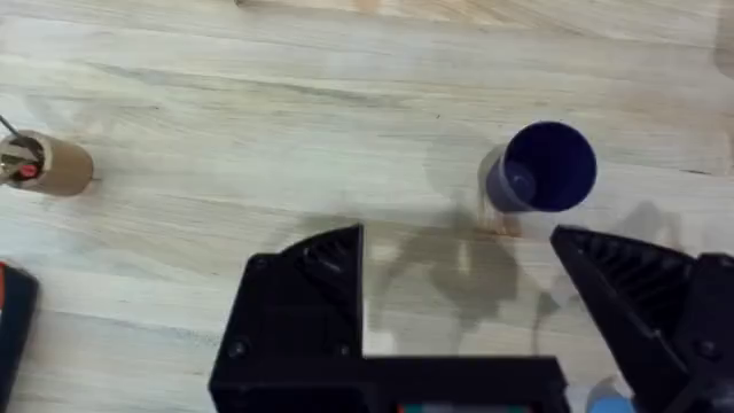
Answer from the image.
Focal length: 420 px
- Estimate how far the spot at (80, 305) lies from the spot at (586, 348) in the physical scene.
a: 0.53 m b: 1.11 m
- a
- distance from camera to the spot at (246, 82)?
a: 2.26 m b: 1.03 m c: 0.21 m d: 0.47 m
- d
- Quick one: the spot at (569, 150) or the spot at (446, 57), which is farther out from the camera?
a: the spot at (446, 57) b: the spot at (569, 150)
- a
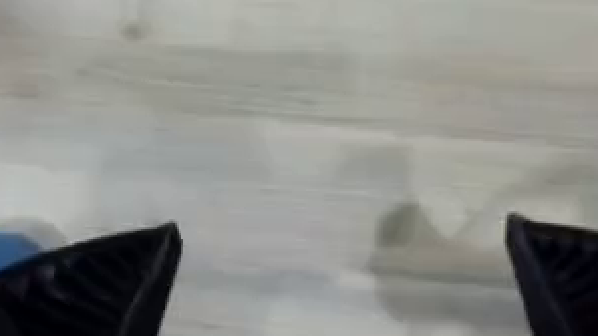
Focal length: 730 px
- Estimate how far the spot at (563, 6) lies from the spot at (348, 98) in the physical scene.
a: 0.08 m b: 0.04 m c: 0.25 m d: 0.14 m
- d
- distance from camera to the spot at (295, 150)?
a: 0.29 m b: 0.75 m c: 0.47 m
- c
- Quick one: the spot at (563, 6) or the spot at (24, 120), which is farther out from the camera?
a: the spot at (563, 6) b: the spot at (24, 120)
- b
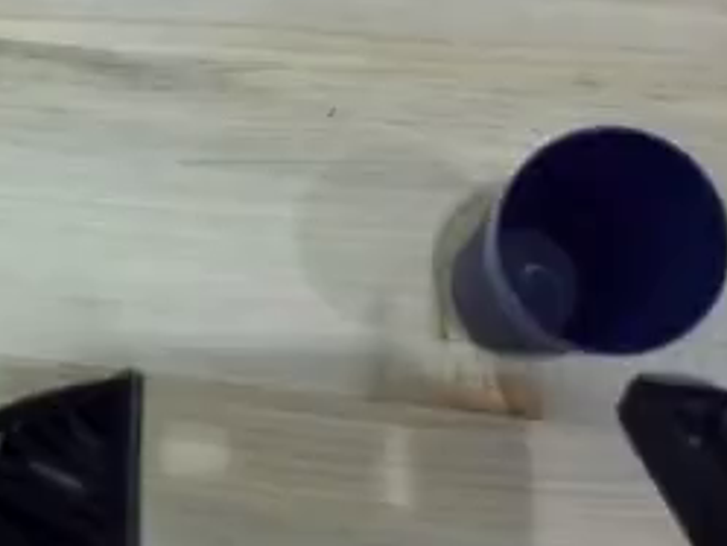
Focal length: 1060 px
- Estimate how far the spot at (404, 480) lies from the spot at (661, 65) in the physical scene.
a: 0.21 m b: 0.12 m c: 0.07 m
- a
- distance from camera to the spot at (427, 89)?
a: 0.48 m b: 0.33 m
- a
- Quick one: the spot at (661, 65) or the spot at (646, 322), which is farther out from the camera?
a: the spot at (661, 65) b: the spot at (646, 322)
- a
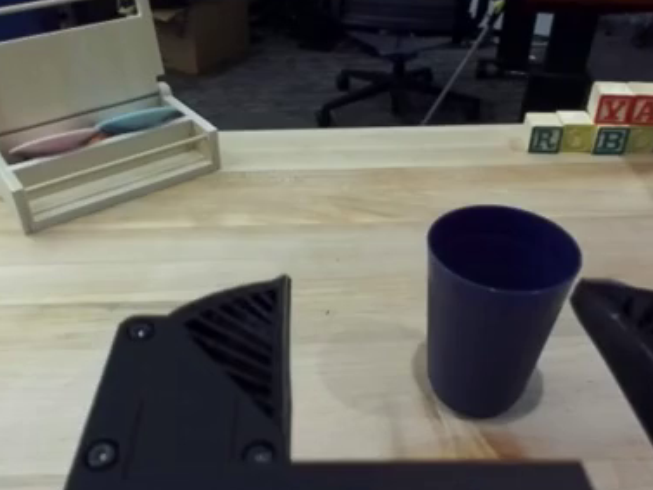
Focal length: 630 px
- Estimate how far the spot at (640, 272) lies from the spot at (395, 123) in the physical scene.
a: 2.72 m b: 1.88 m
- b
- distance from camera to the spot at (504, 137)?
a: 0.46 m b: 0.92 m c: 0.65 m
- c
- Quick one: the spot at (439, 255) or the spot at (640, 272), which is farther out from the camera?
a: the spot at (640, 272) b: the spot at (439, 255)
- a
